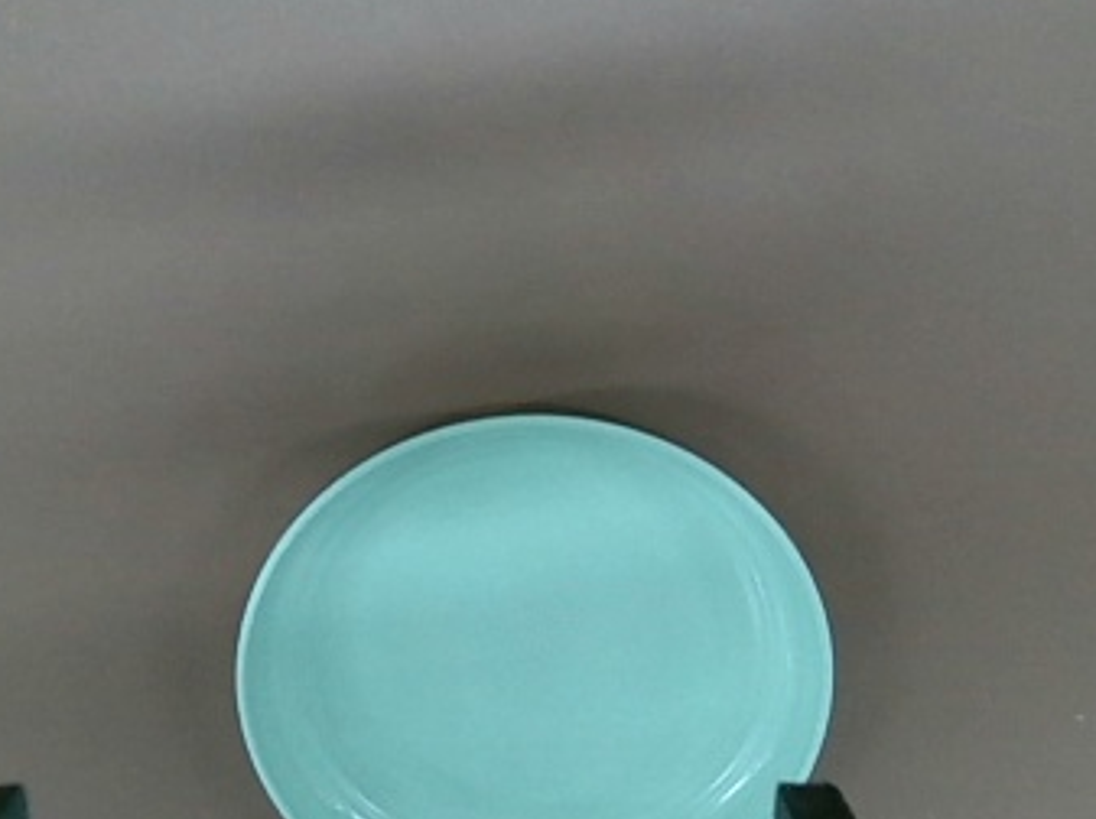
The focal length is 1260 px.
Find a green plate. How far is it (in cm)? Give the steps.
Pixel: (534, 661)
Opposite edges: (239, 674), (830, 674)
Span in the image = 830 - 239 = 591 px
Real span: about 19.5 cm
Depth = focal length * real span / span in the image = 1260 * 19.5 / 591 = 41.6 cm
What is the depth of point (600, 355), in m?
0.411
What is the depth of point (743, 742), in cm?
43.5
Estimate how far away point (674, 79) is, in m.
0.385
